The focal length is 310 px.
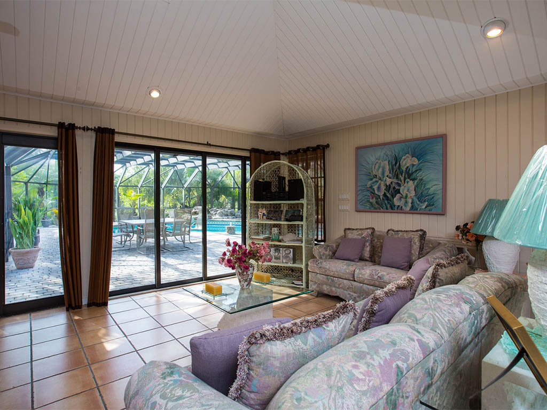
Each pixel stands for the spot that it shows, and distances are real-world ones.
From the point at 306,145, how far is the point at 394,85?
7.19ft

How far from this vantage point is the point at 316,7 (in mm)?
3041

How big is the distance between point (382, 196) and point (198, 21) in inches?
128

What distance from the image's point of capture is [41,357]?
2668 mm

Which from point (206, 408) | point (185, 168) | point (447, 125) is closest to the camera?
point (206, 408)

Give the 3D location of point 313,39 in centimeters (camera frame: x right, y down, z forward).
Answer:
(45, -183, 344)

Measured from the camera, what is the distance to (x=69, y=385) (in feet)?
7.50

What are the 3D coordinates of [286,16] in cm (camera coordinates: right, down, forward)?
(13, -200, 330)

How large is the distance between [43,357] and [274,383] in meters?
2.66

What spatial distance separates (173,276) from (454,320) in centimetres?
422

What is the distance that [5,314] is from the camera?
352 cm

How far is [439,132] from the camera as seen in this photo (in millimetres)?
4031

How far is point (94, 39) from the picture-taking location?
309cm

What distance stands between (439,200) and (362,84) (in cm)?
178

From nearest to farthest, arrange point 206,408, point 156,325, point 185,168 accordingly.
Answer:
1. point 206,408
2. point 156,325
3. point 185,168

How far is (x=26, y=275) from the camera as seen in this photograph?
3664 millimetres

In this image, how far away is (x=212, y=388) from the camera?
107cm

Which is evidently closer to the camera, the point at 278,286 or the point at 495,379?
the point at 495,379

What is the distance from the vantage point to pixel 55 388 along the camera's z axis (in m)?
2.25

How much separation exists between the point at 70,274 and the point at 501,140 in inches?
208

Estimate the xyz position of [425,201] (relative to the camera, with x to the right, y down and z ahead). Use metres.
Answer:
(2.02, -0.05, 4.12)

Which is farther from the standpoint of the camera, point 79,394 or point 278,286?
point 278,286

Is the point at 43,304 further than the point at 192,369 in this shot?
Yes
